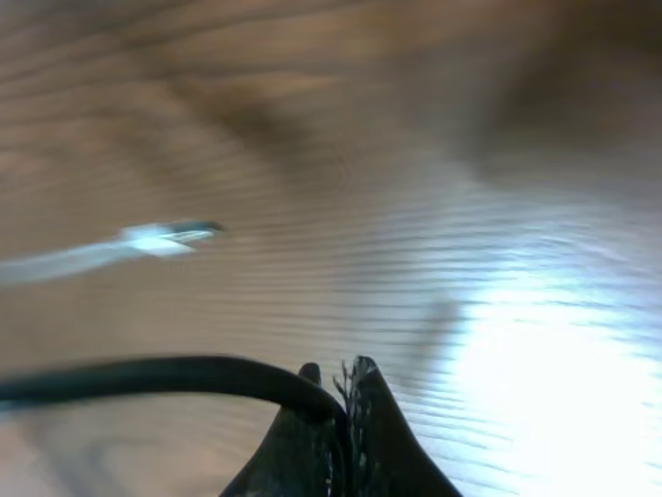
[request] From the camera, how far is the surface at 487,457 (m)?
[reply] 0.166 meters.
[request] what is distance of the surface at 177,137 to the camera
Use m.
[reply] 0.197 meters.
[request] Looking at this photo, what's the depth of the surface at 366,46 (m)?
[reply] 0.144 meters.
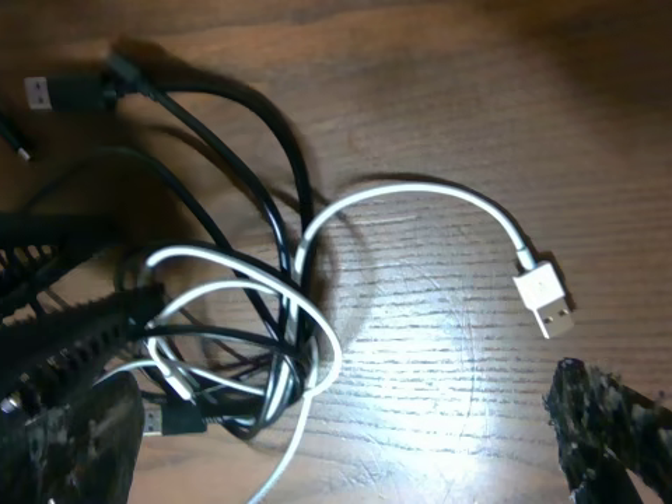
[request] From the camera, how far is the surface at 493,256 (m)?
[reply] 0.172 meters.
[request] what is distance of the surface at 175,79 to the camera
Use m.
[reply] 0.184 meters.
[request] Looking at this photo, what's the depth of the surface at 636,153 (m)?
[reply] 0.148 meters.
